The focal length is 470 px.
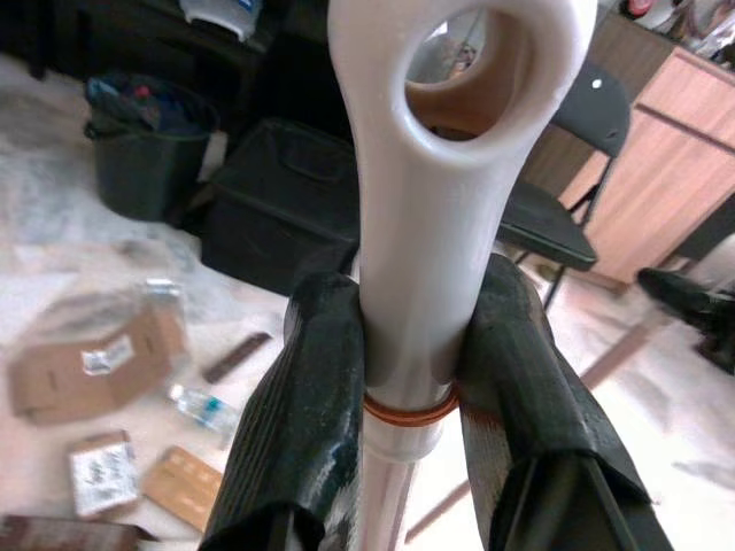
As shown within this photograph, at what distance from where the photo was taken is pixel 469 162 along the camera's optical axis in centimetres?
6.1

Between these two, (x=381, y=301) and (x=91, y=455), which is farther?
(x=91, y=455)

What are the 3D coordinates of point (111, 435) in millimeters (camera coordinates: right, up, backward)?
(-433, -266, -767)

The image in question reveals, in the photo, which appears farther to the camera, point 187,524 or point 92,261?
point 92,261

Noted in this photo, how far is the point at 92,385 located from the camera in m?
0.833

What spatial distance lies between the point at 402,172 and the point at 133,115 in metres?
1.135

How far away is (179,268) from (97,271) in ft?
0.564

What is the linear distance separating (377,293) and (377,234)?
1.1 cm

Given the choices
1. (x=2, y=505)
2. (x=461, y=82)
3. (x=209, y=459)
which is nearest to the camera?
(x=461, y=82)

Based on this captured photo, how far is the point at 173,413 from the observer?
0.859 meters

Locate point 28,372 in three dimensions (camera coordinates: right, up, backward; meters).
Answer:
(-0.604, -0.172, -0.811)

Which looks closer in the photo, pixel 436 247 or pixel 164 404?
pixel 436 247

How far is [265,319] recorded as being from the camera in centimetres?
110.0

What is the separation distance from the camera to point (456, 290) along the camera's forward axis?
73 mm

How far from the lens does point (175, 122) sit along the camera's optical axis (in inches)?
42.21

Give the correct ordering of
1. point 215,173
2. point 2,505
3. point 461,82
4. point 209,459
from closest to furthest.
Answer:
1. point 461,82
2. point 2,505
3. point 209,459
4. point 215,173

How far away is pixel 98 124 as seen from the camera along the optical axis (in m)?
1.009

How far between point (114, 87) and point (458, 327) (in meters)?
1.233

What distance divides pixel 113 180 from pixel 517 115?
48.18 inches

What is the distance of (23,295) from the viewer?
2.975ft

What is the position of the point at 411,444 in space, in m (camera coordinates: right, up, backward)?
(0.009, -0.041, -0.114)

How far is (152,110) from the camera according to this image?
3.391 ft

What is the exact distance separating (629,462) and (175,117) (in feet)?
3.911
